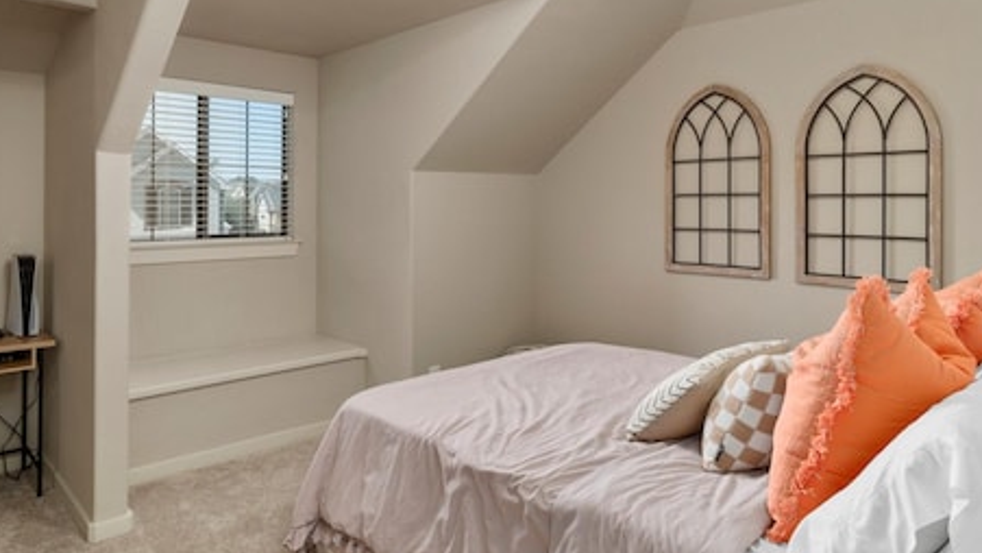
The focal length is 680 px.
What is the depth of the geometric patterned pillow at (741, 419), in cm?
165.6
